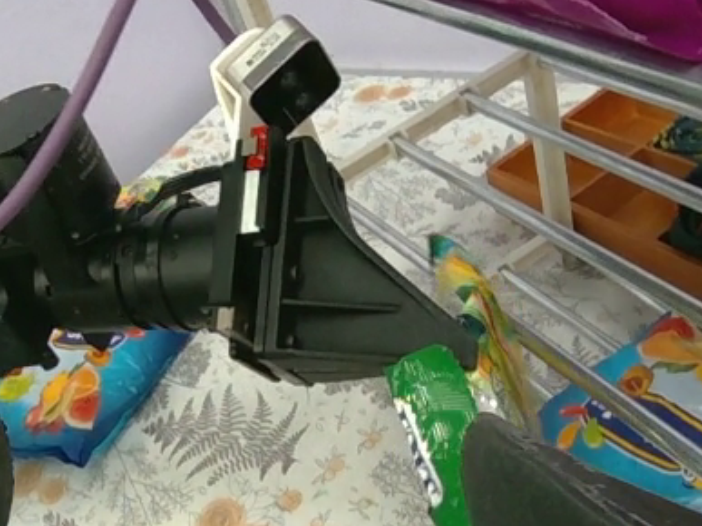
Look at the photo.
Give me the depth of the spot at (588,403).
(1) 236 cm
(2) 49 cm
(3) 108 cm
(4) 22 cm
2
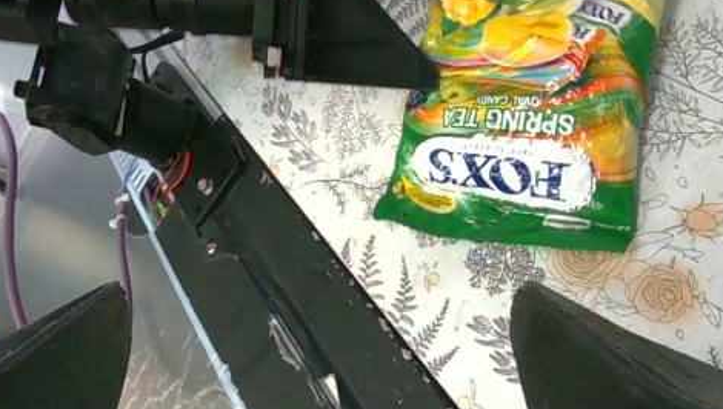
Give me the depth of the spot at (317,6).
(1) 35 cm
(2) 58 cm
1
